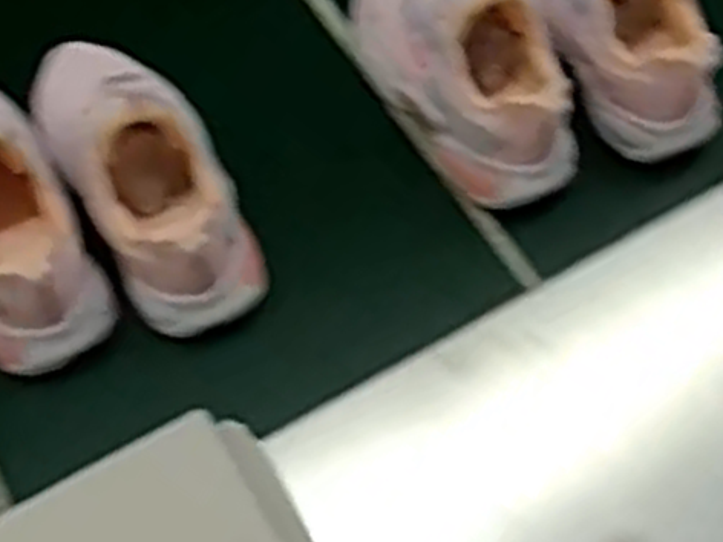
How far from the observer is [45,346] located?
0.643 m

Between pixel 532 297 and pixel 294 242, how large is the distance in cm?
17.1

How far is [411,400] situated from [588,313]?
11.0 cm

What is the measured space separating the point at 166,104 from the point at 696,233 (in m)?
0.301

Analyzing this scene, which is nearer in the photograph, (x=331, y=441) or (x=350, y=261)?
(x=331, y=441)

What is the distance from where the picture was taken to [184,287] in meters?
0.635

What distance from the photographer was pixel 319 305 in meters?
0.694

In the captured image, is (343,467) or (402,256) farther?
(402,256)

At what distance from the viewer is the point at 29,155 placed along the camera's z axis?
0.630m

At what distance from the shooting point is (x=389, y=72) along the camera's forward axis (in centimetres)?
73.0

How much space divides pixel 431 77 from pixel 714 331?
218 mm

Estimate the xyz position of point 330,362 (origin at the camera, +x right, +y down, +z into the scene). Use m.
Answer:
(-0.017, 0.050, 0.656)

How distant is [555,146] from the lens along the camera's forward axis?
685mm

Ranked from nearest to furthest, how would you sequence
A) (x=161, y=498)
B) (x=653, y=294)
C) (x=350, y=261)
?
(x=161, y=498) → (x=653, y=294) → (x=350, y=261)

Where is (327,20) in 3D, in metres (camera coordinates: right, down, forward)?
(-0.022, -0.164, 0.786)

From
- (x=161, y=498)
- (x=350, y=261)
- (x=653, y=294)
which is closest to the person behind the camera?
(x=161, y=498)

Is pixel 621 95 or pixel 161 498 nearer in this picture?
pixel 161 498

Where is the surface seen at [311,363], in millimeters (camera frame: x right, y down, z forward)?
(-27, 51, 657)

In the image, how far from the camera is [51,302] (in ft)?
1.990

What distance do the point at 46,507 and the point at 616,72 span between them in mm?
397

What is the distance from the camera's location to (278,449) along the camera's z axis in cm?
61.0

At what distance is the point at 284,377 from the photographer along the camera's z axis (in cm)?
65.2

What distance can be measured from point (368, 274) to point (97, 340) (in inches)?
6.29
